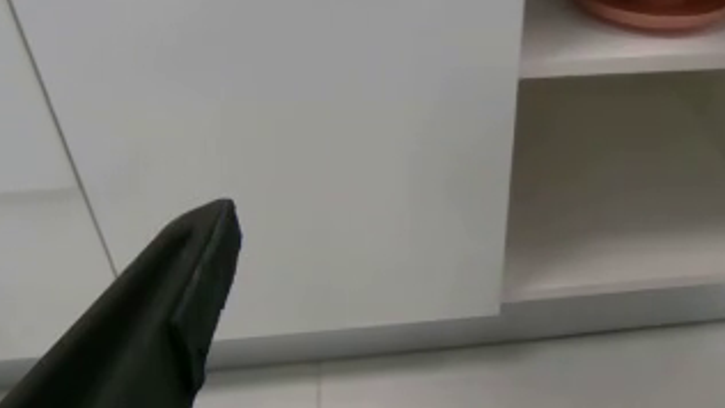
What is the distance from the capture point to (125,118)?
2.208ft

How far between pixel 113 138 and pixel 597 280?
52.9 cm

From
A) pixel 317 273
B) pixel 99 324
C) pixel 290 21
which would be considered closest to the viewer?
pixel 99 324

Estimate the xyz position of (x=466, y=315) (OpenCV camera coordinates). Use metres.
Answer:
(0.117, 0.123, 0.823)

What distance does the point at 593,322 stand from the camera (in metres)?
0.92

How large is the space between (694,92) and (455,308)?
531 millimetres

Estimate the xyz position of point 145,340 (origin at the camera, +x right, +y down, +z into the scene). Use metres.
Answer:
(-0.027, 0.017, 0.099)

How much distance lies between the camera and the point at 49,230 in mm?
742

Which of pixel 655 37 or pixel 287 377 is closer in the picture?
pixel 655 37

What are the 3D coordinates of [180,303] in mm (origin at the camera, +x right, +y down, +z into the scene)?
(-25, 14, 108)

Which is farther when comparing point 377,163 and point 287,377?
point 287,377

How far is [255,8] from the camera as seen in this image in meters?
0.62

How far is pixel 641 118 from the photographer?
3.443 feet

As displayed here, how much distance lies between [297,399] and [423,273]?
0.23m

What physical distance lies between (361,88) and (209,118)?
130mm

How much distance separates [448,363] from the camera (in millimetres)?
912

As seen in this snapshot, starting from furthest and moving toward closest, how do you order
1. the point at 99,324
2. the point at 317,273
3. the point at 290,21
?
the point at 317,273
the point at 290,21
the point at 99,324

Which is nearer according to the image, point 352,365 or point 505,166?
point 505,166

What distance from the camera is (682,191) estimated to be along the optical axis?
37.05 inches

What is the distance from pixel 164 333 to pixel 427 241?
66.8cm

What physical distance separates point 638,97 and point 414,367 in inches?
20.61

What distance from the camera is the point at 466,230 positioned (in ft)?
2.49

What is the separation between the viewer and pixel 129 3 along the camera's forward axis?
2.023ft
